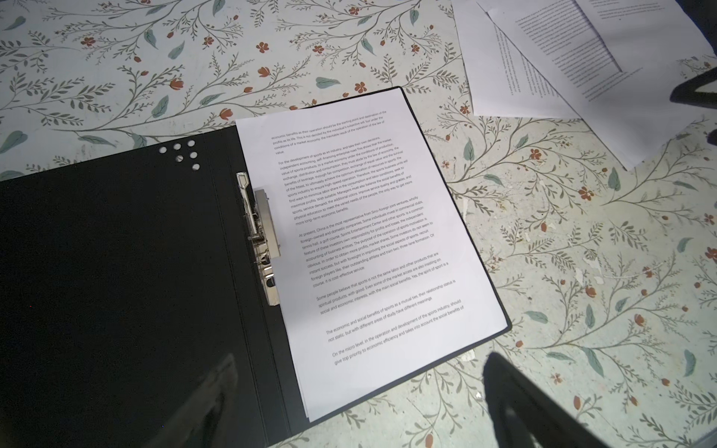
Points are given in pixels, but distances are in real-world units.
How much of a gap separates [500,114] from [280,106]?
29.2 centimetres

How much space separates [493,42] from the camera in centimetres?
38.1

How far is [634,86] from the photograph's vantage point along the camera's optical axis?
0.379 metres

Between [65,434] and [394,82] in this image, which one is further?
[394,82]

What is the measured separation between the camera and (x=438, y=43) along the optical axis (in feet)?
1.217

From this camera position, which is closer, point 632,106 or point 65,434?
point 65,434

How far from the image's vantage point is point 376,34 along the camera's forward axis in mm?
365

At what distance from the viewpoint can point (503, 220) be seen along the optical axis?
29.7 centimetres

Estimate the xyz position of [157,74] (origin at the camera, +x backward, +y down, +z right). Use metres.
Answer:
(-0.313, -0.174, -0.251)

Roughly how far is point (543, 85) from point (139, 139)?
532 millimetres

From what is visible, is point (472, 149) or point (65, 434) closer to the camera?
point (65, 434)

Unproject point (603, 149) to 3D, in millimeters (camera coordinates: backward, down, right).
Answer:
(-340, -95, 331)

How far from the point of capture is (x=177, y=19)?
13.42 inches

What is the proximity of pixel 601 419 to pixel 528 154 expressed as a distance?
0.905 feet

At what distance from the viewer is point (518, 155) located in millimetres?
326

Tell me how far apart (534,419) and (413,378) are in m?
0.195

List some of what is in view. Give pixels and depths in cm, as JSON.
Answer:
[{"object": "open black folder", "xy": [116, 271], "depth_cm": 24.3}]

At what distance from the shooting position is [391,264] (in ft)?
0.879
